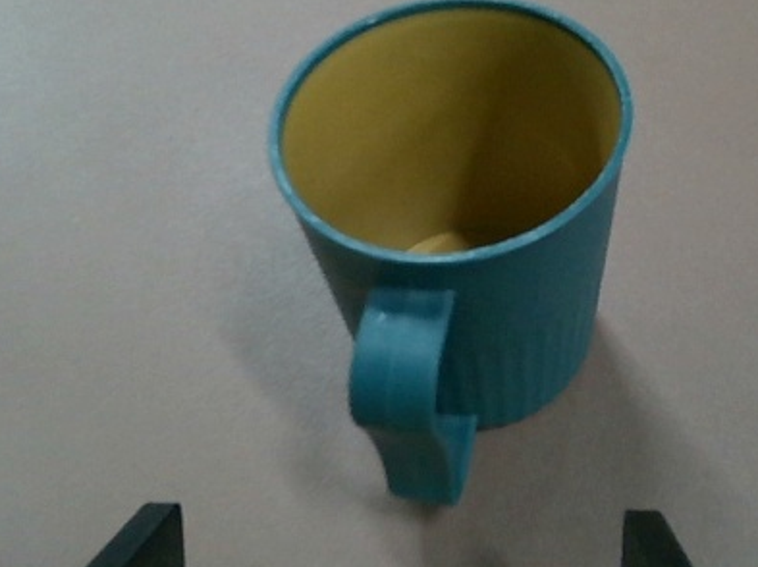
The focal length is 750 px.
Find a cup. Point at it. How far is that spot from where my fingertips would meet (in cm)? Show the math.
Where the fingertips would meet: at (404, 549), depth ≈ 16.4 cm
Cup: at (452, 134), depth ≈ 22.6 cm
Ahead = object depth - fingertip depth = 22.6 - 16.4 = 6.2 cm
Right of the fingertips ≈ 1.1 cm
Down from the fingertips ≈ -10.2 cm
Total distance = √(ahead² + right² + down²) = √(6.2² + 1.1² + (-10.2)²) = 12.0 cm
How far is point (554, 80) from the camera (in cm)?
19.7
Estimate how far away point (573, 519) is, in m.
0.209
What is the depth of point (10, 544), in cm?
21.8
